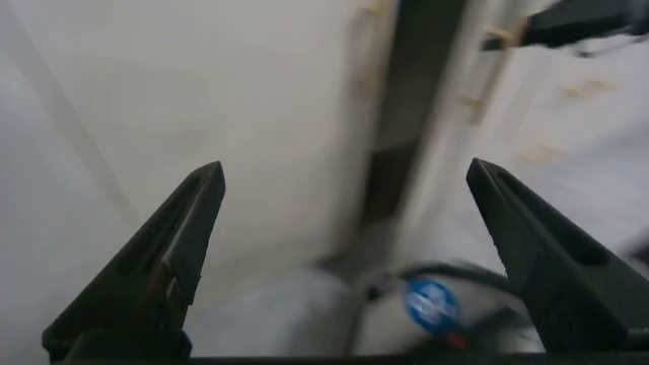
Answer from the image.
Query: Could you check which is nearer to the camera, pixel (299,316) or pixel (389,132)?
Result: That's pixel (389,132).
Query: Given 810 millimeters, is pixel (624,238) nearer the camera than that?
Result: nope
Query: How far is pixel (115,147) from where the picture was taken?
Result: Its depth is about 402 millimeters.
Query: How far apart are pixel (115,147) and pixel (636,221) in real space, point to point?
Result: Looks like 1469 millimeters.
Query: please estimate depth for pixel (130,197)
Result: Maybe 463 millimeters.
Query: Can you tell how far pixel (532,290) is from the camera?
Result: Looks like 90 millimeters.
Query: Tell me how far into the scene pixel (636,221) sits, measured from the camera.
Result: 1085 millimeters.
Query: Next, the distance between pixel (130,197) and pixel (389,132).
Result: Best guess: 448 millimeters.
